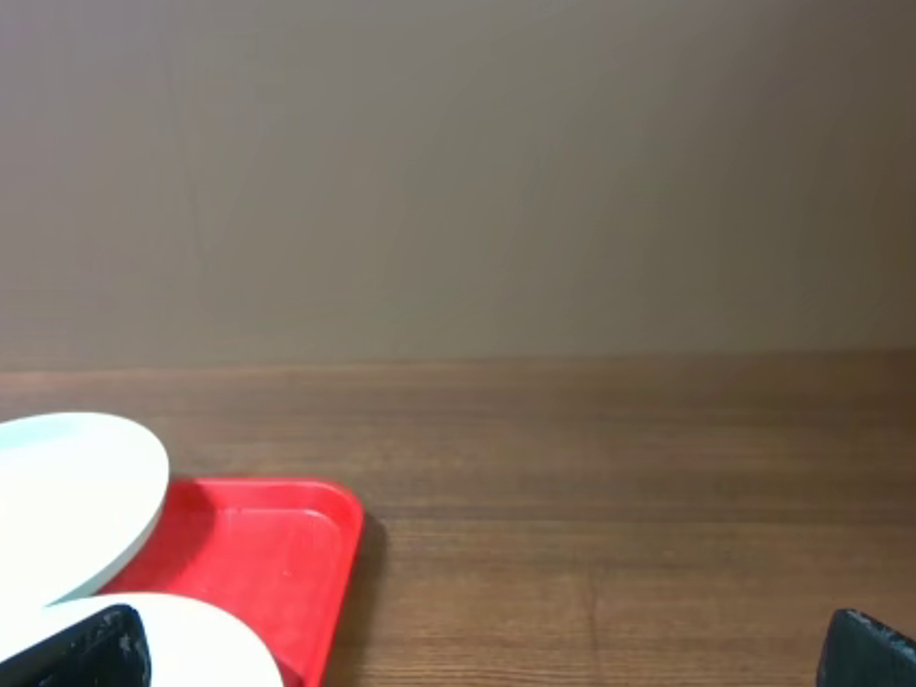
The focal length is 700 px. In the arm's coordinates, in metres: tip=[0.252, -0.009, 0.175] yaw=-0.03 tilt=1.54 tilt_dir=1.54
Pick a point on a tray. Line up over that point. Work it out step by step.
Tray: pixel (247, 549)
Spot straight below the gripper: below the image
Error right in the image ≈ -0.137 m
Error up in the image ≈ 0.242 m
Image right, in the arm's axes = (cos(yaw), sin(yaw)) = (cos(-0.03), sin(-0.03)) = (1.000, -0.030)
Image up, in the arm's axes = (-sin(yaw), cos(yaw)) = (0.030, 1.000)
Move = error right · image right + error up · image up = -0.137 · (1.000, -0.030) + 0.242 · (0.030, 1.000) = (-0.130, 0.246) m
New position = tip + move = (0.252, -0.009) + (-0.130, 0.246) = (0.122, 0.237) m
Distance to move = √((-0.130)² + 0.246²) = 0.278 m
Already lined up (within 0.02 m)? 0.278 ≥ 0.02, so no
